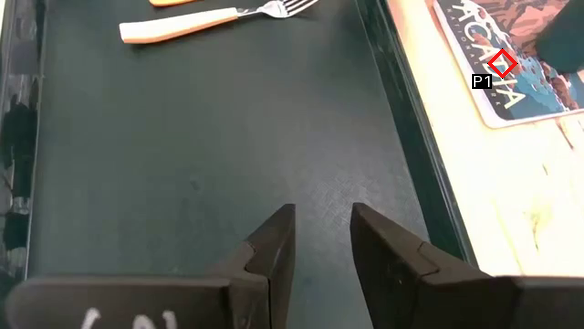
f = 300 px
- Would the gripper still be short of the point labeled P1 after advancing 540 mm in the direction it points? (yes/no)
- No.
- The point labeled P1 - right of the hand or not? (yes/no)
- Yes.
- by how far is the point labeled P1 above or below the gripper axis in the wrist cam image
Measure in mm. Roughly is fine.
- The up/down move of the end effector in its own frame that lines it up with the point labeled P1 is 50 mm up.
